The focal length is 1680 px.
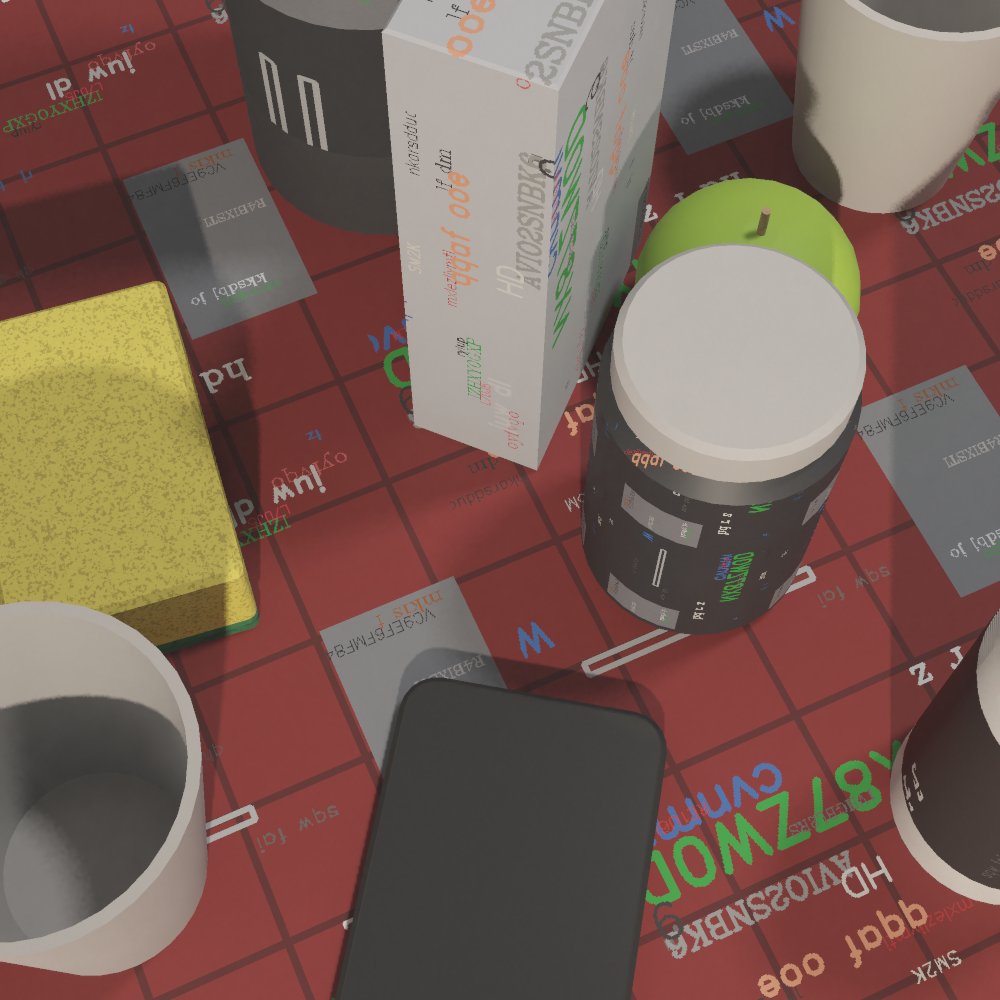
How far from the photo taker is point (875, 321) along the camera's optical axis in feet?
1.715

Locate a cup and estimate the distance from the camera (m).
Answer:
(94, 793), 0.452 m

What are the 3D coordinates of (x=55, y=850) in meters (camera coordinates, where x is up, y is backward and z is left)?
(-0.093, -0.445, 0.118)

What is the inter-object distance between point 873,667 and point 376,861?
0.490 feet

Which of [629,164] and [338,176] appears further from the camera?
[338,176]

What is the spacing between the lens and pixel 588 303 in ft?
1.569

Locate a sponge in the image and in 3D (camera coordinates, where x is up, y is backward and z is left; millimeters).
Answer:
[115, 473], at (7, -455, 104)

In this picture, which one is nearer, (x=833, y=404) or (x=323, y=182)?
(x=833, y=404)

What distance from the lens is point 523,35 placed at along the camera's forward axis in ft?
1.144

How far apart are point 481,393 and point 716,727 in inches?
4.47

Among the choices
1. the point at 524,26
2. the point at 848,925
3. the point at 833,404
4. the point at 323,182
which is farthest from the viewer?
the point at 323,182

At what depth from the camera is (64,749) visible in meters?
0.439

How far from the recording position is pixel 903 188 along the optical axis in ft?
1.725

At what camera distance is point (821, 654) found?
474mm

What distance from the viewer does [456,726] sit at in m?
0.456

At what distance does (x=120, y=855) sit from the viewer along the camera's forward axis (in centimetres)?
44.4

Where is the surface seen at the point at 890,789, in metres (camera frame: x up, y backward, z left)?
(-0.079, -0.457, -0.106)

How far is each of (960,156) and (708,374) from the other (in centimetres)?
18.5

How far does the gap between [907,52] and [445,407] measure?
162 mm
